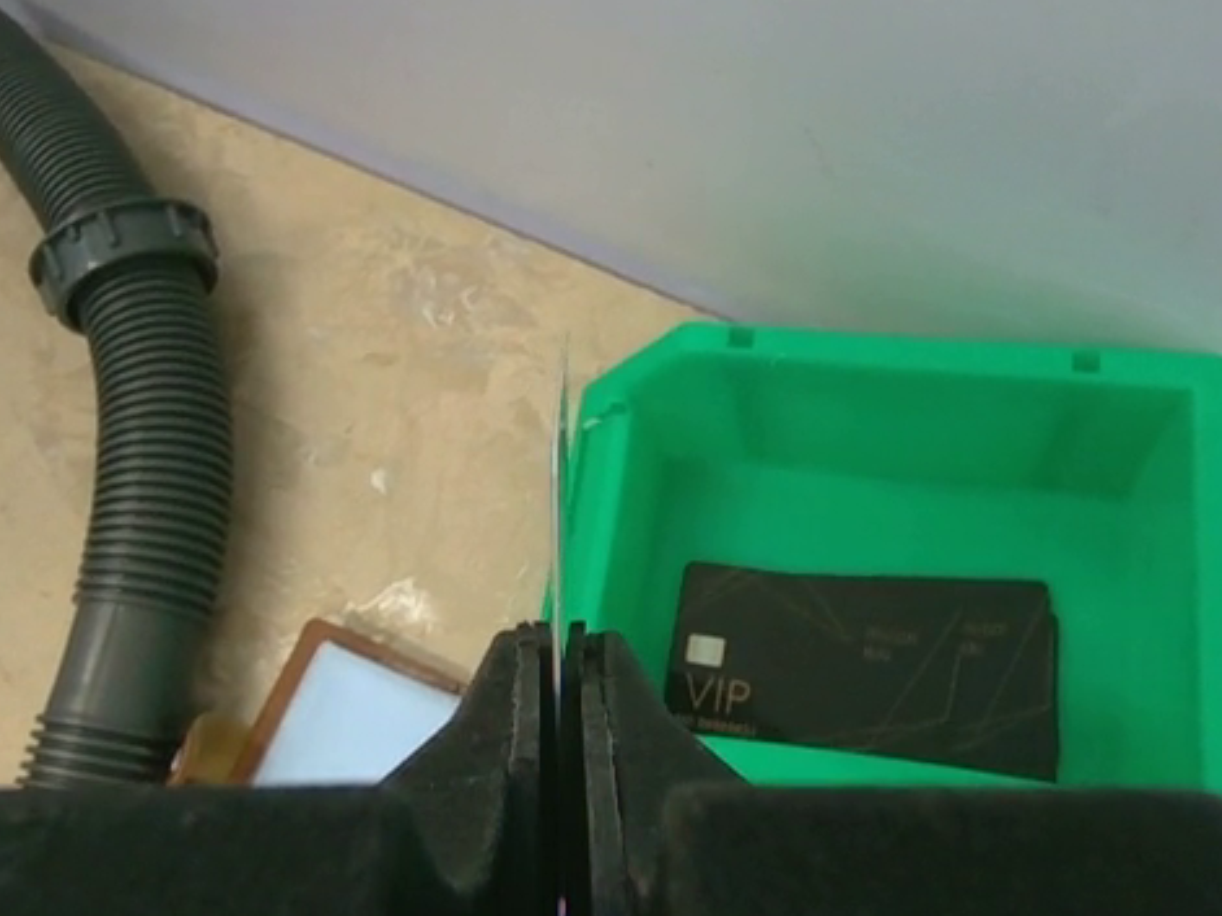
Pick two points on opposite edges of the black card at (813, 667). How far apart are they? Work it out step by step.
Real size ≈ 11.3 cm
Edge pixels: (670, 660), (1054, 681)
Size in pixels = √((1054 − 670)² + (681 − 660)²) = 385 px
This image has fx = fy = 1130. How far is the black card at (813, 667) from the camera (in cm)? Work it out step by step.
Distance = focal length × real size / size in pixels = 1130 × 11.3 / 385 = 33.2 cm
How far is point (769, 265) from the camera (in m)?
0.37
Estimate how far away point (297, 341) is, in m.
0.44
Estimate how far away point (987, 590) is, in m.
0.34
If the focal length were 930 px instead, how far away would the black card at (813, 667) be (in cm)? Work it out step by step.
Distance = focal length × real size / size in pixels = 930 × 11.3 / 385 = 27.3 cm
